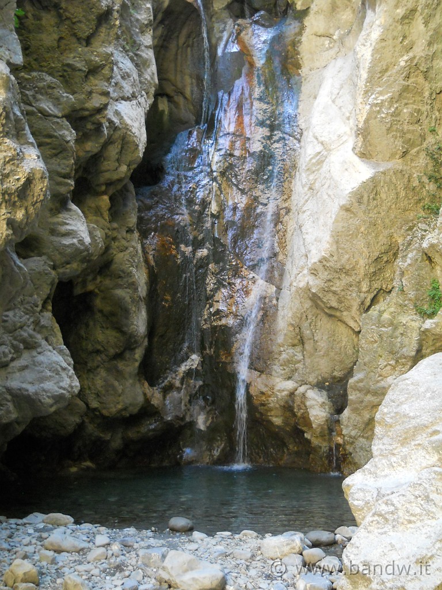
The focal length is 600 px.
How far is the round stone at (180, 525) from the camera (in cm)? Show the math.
Edges: (167, 524), (194, 526)
Real size: about 27.9 cm
Apparent size = sqrt((194 - 167)^2 + (526 - 524)^2) = 27 px
Depth = focal length * real size / apparent size = 600 * 27.9 / 27 = 620.0 cm
